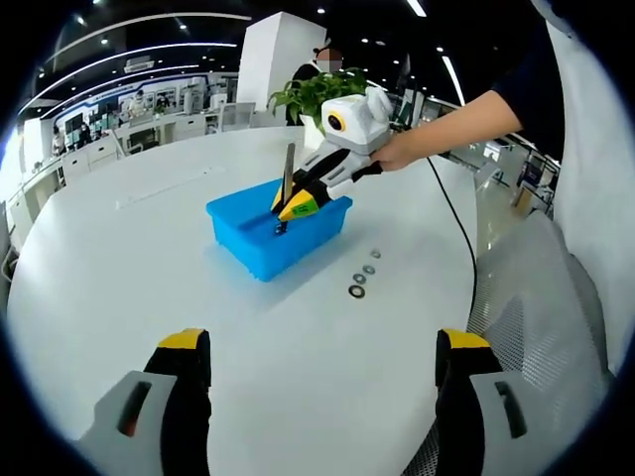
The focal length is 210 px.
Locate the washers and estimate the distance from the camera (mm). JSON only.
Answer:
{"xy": [361, 278], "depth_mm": 247}

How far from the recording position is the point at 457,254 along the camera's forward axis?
320 mm

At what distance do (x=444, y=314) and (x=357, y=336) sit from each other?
0.117 m

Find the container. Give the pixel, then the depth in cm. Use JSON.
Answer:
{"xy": [249, 243], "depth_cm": 19.0}

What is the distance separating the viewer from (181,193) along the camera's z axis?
349mm

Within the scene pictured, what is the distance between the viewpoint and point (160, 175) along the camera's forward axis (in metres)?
0.418

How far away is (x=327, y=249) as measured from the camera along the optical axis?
0.281 m

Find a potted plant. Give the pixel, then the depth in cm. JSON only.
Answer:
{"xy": [309, 94], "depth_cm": 58.9}

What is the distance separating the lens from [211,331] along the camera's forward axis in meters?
0.160

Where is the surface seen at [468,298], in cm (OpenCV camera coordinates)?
(20.7, 8.3, 23.5)

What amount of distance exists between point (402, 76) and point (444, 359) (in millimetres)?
2017

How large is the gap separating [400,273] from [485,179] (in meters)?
1.108

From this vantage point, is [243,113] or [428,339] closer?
[428,339]

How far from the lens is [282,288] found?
21.8 centimetres

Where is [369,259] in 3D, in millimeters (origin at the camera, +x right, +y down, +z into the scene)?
(65, 26, 278)

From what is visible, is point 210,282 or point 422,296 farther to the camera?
point 422,296

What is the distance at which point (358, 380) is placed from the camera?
14.7 cm

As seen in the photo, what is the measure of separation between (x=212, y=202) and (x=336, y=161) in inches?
6.83

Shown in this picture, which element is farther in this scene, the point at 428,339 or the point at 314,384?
the point at 428,339

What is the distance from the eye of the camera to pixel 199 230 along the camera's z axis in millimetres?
271
